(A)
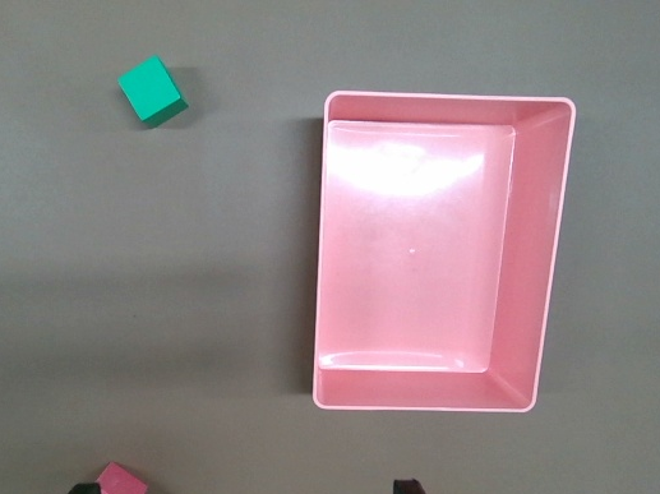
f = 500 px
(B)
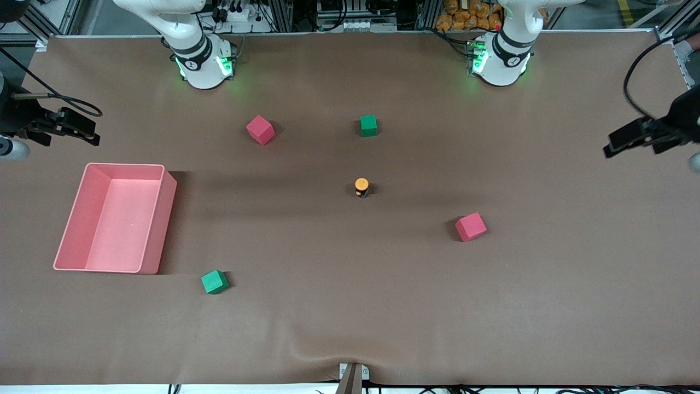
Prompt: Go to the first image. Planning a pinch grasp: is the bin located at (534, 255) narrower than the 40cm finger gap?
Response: yes

